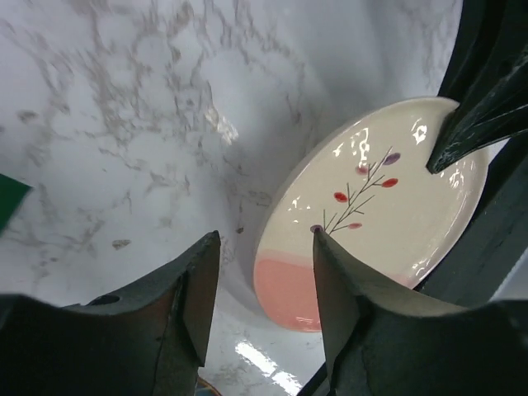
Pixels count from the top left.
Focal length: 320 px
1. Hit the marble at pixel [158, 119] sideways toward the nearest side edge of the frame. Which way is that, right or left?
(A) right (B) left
(B)
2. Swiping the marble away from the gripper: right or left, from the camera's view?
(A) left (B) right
(A)
